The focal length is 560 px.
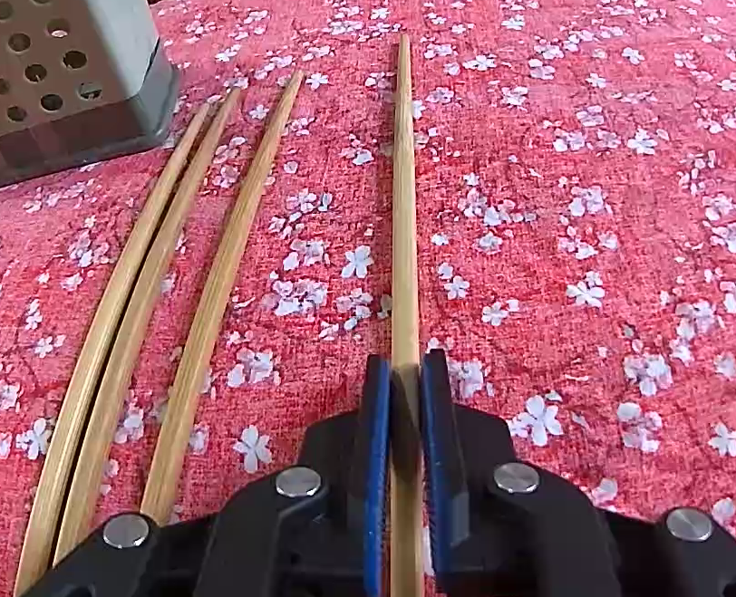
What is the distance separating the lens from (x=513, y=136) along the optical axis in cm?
17.9

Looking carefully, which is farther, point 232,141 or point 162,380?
point 232,141

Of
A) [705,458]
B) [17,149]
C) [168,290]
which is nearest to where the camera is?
[705,458]

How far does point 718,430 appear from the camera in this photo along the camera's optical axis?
111 mm

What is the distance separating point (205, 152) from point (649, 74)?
177mm

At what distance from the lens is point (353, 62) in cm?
21.6

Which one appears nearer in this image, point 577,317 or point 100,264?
point 577,317

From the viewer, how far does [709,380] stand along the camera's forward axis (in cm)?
11.9

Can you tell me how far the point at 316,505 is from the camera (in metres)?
0.080

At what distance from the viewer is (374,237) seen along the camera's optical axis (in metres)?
0.161

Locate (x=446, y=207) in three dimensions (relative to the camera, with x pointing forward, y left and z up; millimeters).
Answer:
(164, -23, 27)

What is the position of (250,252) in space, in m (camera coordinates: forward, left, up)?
(0.165, 0.035, 0.013)

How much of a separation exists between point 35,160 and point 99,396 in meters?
0.124

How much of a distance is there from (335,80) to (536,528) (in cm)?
18.6

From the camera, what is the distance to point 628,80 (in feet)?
0.627

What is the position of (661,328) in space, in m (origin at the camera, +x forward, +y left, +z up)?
(0.130, -0.075, -0.009)

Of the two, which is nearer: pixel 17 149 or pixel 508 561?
pixel 508 561

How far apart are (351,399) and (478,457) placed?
0.163ft

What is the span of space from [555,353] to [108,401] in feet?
0.379

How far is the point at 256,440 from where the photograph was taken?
13.0 cm

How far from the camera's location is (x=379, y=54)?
0.217 m

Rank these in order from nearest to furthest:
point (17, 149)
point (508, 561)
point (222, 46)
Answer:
point (508, 561), point (17, 149), point (222, 46)

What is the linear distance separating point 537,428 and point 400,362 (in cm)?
3.6
